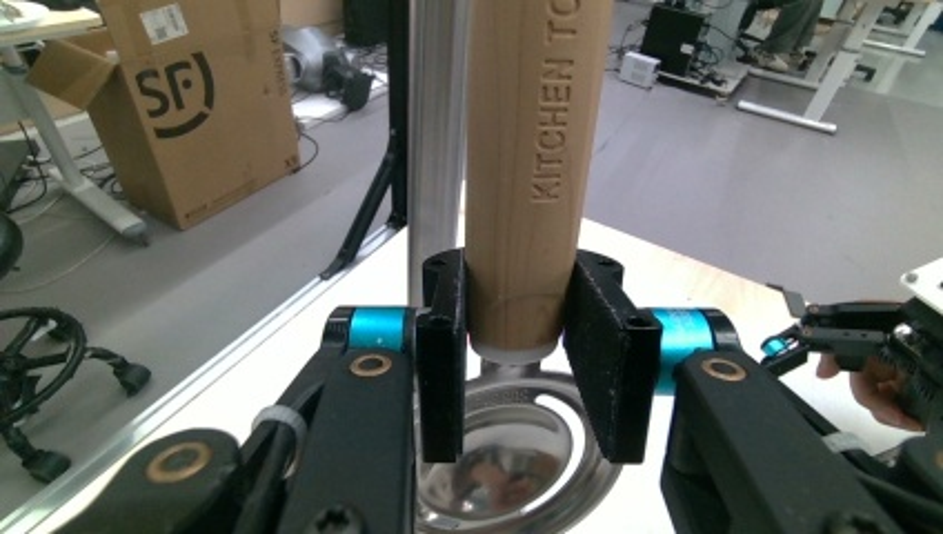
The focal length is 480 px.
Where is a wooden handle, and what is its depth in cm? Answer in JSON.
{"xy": [539, 38], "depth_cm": 7.7}
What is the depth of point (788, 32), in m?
3.163
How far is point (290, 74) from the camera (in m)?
2.097
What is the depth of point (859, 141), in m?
2.555
